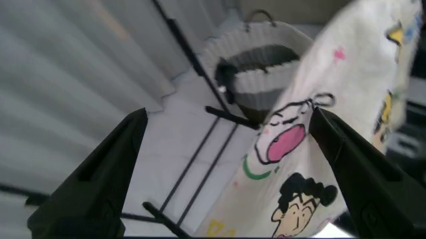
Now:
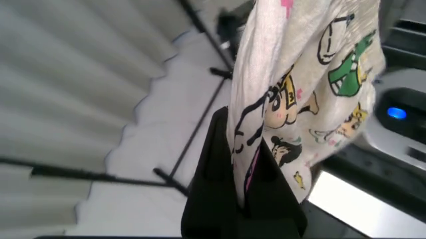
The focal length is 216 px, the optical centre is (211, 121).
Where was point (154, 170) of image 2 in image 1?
[144, 204]
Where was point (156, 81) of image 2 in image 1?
[154, 115]
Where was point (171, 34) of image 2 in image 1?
[171, 73]
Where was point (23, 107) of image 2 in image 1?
[21, 134]
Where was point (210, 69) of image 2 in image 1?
[206, 107]
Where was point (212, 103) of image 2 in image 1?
[207, 139]
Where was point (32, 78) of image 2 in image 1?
[35, 106]
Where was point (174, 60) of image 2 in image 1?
[172, 96]
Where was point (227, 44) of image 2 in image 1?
[223, 88]
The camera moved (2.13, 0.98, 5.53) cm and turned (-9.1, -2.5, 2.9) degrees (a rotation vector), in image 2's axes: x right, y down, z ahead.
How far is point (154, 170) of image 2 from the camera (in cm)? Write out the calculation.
Match in image 1: (144, 204)
Lens distortion: small
Corrected for the turn = (144, 204) rotated by (9.1, 2.5, -2.9) degrees = (160, 169)
Parallax in x = 160 − 154 = 6 px, too small to triangulate
Depth ≈ 126.3 cm
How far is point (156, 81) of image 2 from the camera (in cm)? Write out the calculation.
Match in image 1: (154, 115)
Lens distortion: small
Corrected for the turn = (154, 115) rotated by (9.1, 2.5, -2.9) degrees = (162, 83)
Parallax in x = 162 − 156 = 6 px, too small to triangulate
Depth ≈ 155.7 cm
